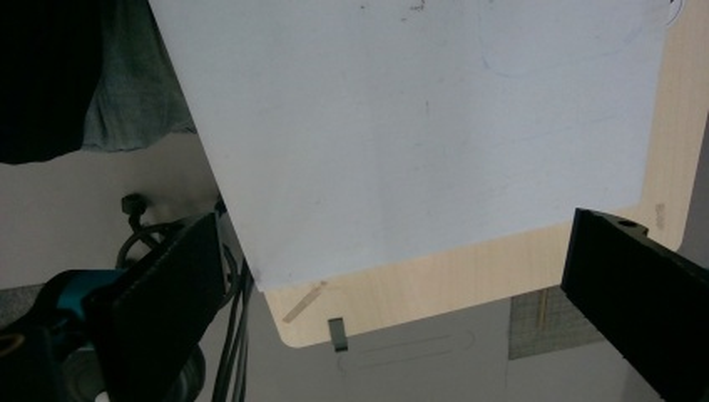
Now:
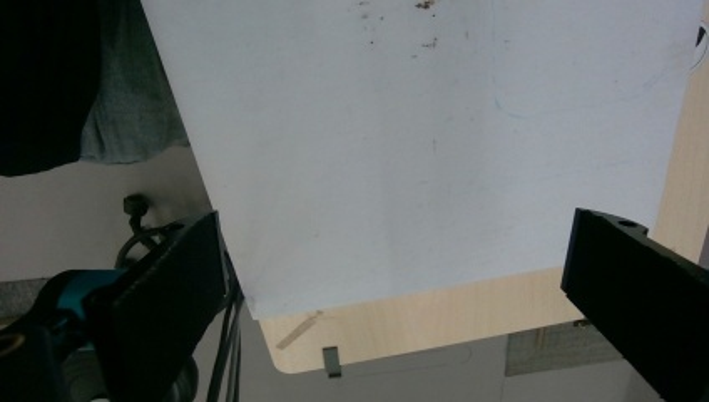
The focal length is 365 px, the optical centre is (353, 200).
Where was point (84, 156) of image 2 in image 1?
[86, 144]
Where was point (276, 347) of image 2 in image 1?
[283, 320]
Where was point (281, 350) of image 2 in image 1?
[288, 324]
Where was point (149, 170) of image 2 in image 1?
[146, 168]
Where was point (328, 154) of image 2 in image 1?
[325, 120]
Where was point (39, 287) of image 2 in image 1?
[38, 290]
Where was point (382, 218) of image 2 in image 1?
[380, 182]
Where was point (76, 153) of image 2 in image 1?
[79, 140]
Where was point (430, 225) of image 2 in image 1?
[427, 187]
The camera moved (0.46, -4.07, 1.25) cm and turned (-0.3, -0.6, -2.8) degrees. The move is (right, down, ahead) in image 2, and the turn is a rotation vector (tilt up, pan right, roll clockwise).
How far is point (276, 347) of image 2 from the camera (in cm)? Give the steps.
Same point in image 1: (283, 320)
Lens distortion: small
Corrected for the turn = (283, 320) rotated by (0.3, 0.6, 2.8) degrees = (281, 314)
Parallax in y = 314 - 347 = -33 px
Pixels from centre = 314 - 200 = 114 px
Depth = (focal length * move down - pixels from centre * move ahead) / parallax = (365 * (-4.07) - 114 * 1.25) / (-33) = (-1485.55 - 142.5) / (-33) = -1628.05 / (-33) = 49.3 cm
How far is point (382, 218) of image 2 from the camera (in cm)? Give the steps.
Same point in image 1: (380, 182)
Lens distortion: small
Corrected for the turn = (380, 182) rotated by (0.3, 0.6, 2.8) degrees = (385, 182)
Parallax in y = 182 - 218 = -36 px
Pixels from centre = 182 - 200 = -18 px
Depth = (focal length * move down - pixels from centre * move ahead) / parallax = (365 * (-4.07) - (-18) * 1.25) / (-36) = (-1485.55 - (-22.5)) / (-36) = -1463.05 / (-36) = 40.6 cm
